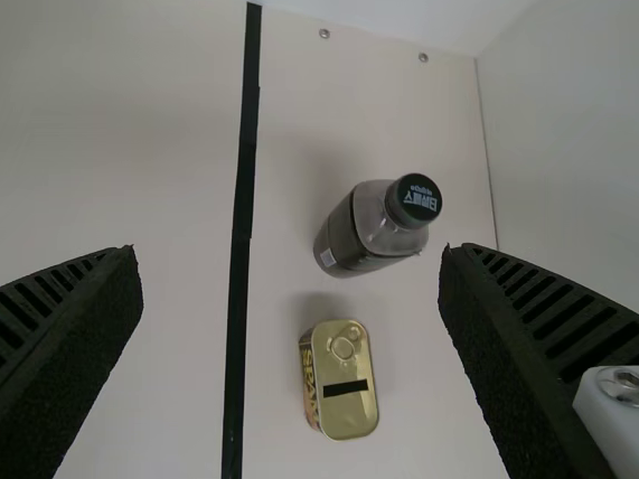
**Question:** Could you estimate how far the point at (322, 216) is from the camera (cm)?
**Answer:** 47.4 centimetres.

**Question:** Check whether the distance from the camera to the point at (347, 118) exceeds 30 centimetres. Write 1 for yes and 0 for no.
**Answer:** 1

**Question:** what depth is the point at (19, 269) at
I need it in cm.
**Answer:** 37.2 centimetres.

**Question:** The point at (18, 392): more than 3 centimetres from the lens or not? Write 1 for yes and 0 for no.
**Answer:** 1

**Question:** The point at (322, 216) is how far from the point at (347, 118) (cm)?
**Answer:** 13.0 centimetres.

